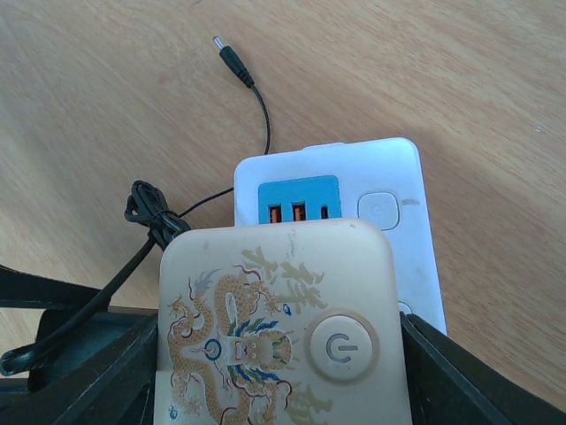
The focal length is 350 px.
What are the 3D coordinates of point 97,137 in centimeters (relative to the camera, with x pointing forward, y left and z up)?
(21.4, 11.3, 4.5)

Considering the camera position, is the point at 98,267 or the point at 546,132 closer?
the point at 546,132

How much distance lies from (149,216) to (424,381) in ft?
0.406

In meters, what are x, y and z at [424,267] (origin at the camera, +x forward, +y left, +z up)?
(0.123, -0.051, -0.020)

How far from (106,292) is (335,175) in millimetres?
95

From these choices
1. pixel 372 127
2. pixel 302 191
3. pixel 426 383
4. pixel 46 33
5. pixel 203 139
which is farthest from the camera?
pixel 46 33

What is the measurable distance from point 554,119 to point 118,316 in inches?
7.75

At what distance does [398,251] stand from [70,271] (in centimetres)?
17.6

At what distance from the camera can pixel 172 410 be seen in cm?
7.6

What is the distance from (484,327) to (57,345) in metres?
0.157

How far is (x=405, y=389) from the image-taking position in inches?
2.82

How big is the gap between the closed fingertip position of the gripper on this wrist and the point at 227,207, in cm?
9.8

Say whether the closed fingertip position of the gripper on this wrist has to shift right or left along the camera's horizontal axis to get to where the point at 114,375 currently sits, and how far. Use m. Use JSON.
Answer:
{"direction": "left", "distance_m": 0.032}

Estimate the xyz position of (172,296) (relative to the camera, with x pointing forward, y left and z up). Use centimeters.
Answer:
(8.1, 2.5, -2.0)

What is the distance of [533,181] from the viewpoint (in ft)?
0.498

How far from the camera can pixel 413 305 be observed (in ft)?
0.399

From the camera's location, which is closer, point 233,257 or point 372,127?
point 233,257

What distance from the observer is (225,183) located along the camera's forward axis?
0.186 metres

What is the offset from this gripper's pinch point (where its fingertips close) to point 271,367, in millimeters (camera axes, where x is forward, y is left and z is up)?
(-22, 3, 0)

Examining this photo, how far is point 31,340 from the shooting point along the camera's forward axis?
0.189 metres

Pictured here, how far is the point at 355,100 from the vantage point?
0.181m

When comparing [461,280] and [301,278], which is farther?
[461,280]

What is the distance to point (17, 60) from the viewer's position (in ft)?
0.815

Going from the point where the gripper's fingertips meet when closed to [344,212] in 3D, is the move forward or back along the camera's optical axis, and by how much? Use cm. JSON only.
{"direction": "forward", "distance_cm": 4.0}

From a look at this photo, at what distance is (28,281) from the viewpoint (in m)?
0.099

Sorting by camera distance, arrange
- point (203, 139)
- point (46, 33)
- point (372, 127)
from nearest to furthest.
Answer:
point (372, 127), point (203, 139), point (46, 33)
